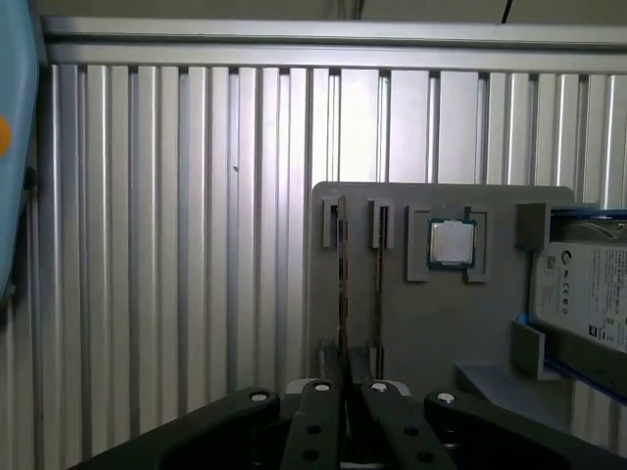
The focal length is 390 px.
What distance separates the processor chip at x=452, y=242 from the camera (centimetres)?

About 28.9 cm

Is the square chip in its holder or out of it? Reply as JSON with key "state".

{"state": "in its holder"}

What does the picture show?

A dark robot gripper is over a grey fixture holding a processor chip, two thin upright boards and a hard drive, on a ridged metal surface.

